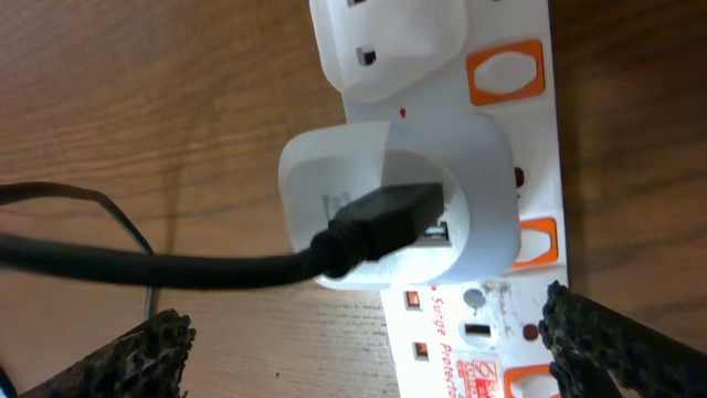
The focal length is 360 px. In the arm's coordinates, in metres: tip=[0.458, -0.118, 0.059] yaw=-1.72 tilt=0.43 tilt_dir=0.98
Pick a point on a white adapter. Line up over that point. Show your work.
White adapter: at (389, 40)
Spot straight below the gripper: (369, 300)
Gap right in the picture ≈ -0.002 m
Gap up in the picture ≈ 0.076 m
Picture right, in the arm's axes = (cos(yaw), sin(yaw)) = (cos(-1.72), sin(-1.72)) = (-0.149, -0.989)
Picture up, in the arm's axes = (-sin(yaw), cos(yaw)) = (0.989, -0.149)
Move = gap right · picture right + gap up · picture up = -0.002 · (-0.149, -0.989) + 0.076 · (0.989, -0.149) = (0.075, -0.009) m
Goal = tip + move = (0.458, -0.118) + (0.075, -0.009) = (0.533, -0.127) m
Distance to move = √(0.075² + (-0.009)²) = 0.076 m
Already lined up (within 0.02 m)? 0.076 ≥ 0.02, so no
